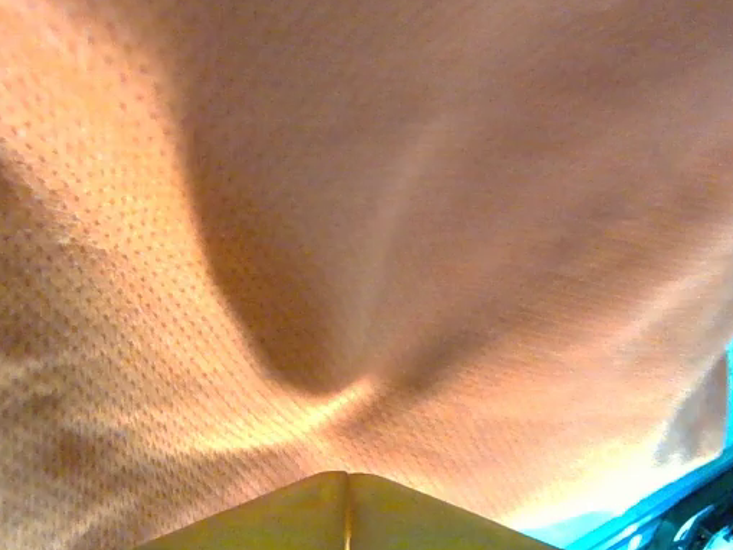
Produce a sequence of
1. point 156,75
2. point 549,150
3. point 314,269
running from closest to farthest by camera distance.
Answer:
point 156,75 < point 314,269 < point 549,150

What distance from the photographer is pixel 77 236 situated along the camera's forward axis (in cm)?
6.2

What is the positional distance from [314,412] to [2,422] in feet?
0.149

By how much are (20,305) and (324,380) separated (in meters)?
0.045

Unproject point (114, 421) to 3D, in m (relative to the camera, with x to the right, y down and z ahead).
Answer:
(-0.034, 0.020, 0.073)

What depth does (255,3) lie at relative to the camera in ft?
0.207

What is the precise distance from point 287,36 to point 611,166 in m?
0.071

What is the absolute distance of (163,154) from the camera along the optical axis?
0.205 ft

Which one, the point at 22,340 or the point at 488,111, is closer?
the point at 22,340

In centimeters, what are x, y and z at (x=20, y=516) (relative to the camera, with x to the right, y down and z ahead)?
(-4.5, 3.2, 7.0)

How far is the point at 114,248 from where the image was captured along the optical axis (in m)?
0.064

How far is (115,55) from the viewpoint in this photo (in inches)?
2.19

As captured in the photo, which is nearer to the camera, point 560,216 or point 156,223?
point 156,223

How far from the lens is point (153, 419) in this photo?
7.7 centimetres

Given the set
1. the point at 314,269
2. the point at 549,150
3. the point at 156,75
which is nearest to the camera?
the point at 156,75

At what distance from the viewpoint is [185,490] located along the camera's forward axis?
85 mm

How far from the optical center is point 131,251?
6.6 centimetres

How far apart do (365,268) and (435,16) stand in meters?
0.035

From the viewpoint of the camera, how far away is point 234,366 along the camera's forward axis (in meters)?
0.079

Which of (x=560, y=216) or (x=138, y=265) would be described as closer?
(x=138, y=265)

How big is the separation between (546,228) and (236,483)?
0.238 ft

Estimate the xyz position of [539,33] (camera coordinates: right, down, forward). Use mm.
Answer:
(26, -37, 88)

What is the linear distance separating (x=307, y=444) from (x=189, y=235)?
0.045 meters
